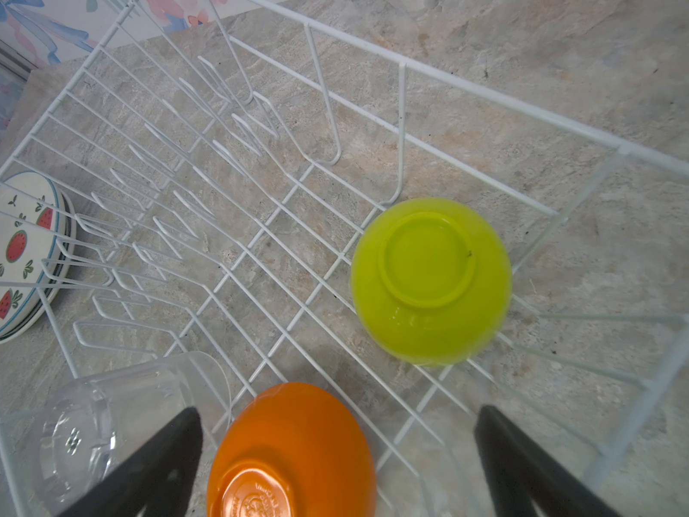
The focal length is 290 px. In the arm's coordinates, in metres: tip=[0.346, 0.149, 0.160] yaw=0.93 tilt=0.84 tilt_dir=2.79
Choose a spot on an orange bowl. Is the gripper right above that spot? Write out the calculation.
Orange bowl: at (293, 447)
Spot straight below the gripper: (391, 388)
Gap right in the image ≈ -0.049 m
Gap up in the image ≈ -0.025 m
Image right, in the arm's axes = (cos(yaw), sin(yaw)) = (cos(0.93), sin(0.93)) = (0.598, 0.802)
Image up, in the arm's axes = (-sin(yaw), cos(yaw)) = (-0.802, 0.598)
Move = gap right × image right + gap up × image up = -0.049 × (0.598, 0.802) + (-0.025) × (-0.802, 0.598) = (-0.009, -0.054) m
Goal = tip + move = (0.346, 0.149) + (-0.009, -0.054) = (0.337, 0.095) m
Length of the move = √((-0.009)² + (-0.054)²) = 0.055 m
Lined up (within 0.02 m)? 0.055 ≥ 0.02, so no
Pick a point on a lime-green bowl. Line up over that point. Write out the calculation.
Lime-green bowl: at (431, 277)
Spot straight below the gripper: (391, 388)
Gap right in the image ≈ 0.036 m
Gap up in the image ≈ 0.059 m
Image right, in the arm's axes = (cos(yaw), sin(yaw)) = (cos(0.93), sin(0.93)) = (0.598, 0.802)
Image up, in the arm's axes = (-sin(yaw), cos(yaw)) = (-0.802, 0.598)
Move = gap right × image right + gap up × image up = 0.036 × (0.598, 0.802) + 0.059 × (-0.802, 0.598) = (-0.026, 0.064) m
Goal = tip + move = (0.346, 0.149) + (-0.026, 0.064) = (0.320, 0.213) m
Length of the move = √((-0.026)² + 0.064²) = 0.069 m
Lined up already (within 0.02 m)? 0.069 ≥ 0.02, so no
